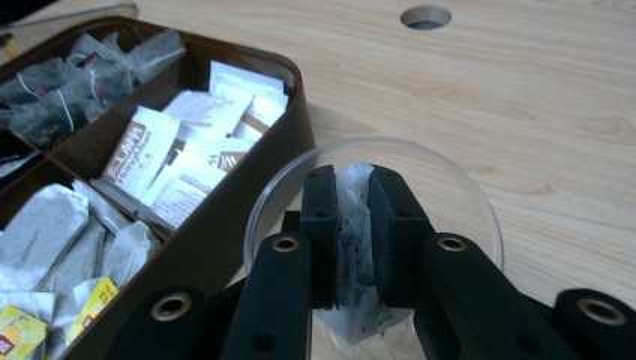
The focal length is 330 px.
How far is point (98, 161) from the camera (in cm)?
22.0
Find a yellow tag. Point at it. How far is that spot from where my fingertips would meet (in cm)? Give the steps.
Where the fingertips would meet: at (343, 198), depth ≈ 11.2 cm
Yellow tag: at (104, 291), depth ≈ 14.6 cm
Ahead = object depth − fingertip depth = 14.6 − 11.2 = 3.4 cm
Right of the fingertips ≈ -10.5 cm
Down from the fingertips ≈ 4.4 cm
Straight-line distance = √(ahead² + right² + down²) = √(3.4² + (-10.5)² + 4.4²) = 11.9 cm
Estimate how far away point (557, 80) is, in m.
0.25
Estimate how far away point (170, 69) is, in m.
0.24
